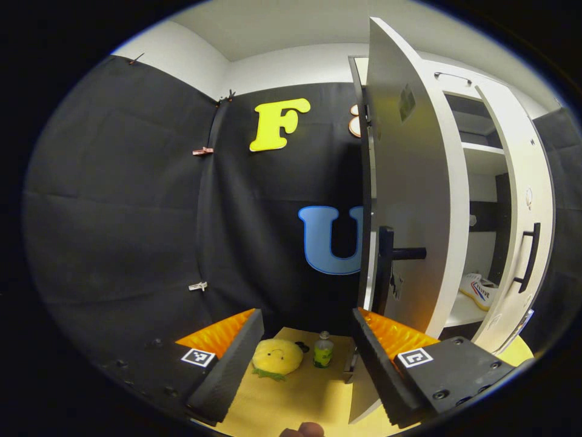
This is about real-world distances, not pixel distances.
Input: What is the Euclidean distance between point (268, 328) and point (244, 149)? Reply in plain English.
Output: I get 105.7 cm.
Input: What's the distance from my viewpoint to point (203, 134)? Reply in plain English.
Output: Approximately 88.2 cm.
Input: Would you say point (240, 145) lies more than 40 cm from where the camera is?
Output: Yes.
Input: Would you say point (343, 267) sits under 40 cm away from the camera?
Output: No.
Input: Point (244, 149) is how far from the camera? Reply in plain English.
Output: That's 89.6 cm.
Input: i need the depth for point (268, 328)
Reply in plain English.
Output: 88.6 cm.
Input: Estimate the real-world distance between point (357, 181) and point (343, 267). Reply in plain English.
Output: About 42.3 cm, straight-line.
